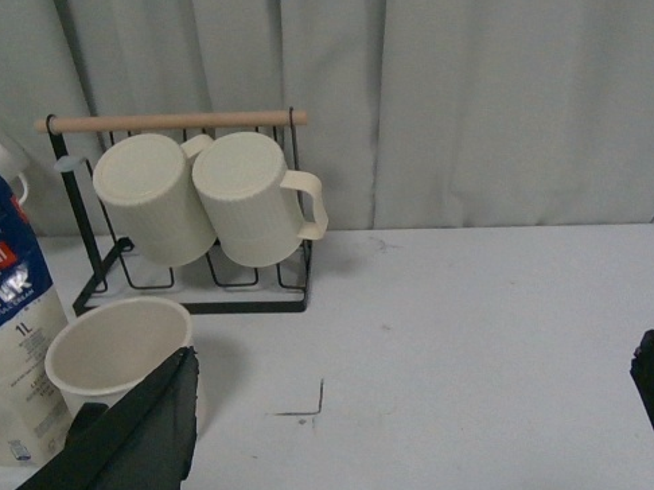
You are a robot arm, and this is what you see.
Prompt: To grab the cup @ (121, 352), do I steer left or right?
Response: left

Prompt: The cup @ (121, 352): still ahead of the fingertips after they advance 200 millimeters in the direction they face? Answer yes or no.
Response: Yes

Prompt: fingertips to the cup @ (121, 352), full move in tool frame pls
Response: 188 millimeters left; 223 millimeters down; 238 millimeters forward

